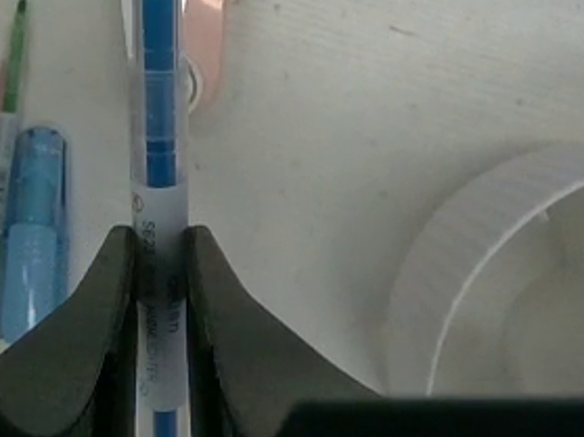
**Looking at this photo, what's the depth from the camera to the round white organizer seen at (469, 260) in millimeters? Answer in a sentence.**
It's roughly 243 mm from the lens.

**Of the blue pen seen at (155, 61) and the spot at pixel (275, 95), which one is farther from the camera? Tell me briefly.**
The spot at pixel (275, 95), I'd say.

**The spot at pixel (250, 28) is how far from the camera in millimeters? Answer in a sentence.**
Its depth is about 314 mm.

